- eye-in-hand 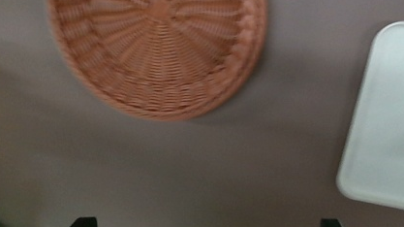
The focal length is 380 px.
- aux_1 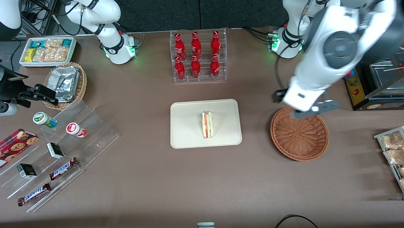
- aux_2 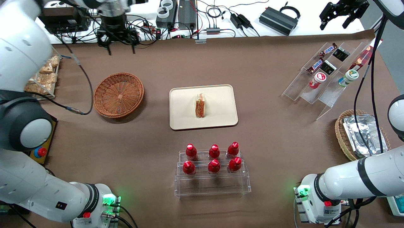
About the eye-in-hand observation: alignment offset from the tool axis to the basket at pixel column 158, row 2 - 9.7 centimeters left, 12.9 centimeters up
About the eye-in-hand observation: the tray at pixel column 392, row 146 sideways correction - 23.2 centimeters right
